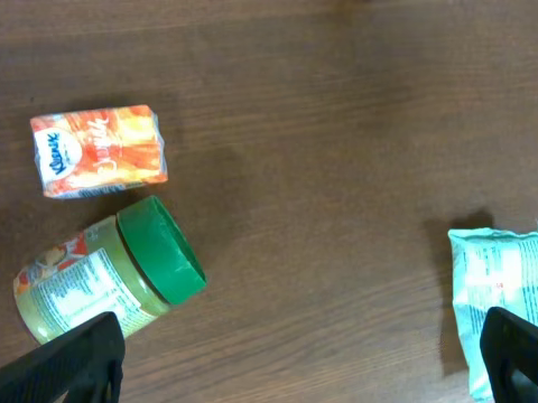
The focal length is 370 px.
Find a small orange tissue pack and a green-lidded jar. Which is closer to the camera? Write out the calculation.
Small orange tissue pack: pixel (98, 146), depth ~ 23.7 cm
Green-lidded jar: pixel (122, 270), depth ~ 18.9 cm
Depths: 18.9 < 23.7
Closer: green-lidded jar
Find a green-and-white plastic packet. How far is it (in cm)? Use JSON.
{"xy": [503, 264], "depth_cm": 26.3}
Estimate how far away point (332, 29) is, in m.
0.31
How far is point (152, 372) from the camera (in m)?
0.24
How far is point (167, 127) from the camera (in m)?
0.27
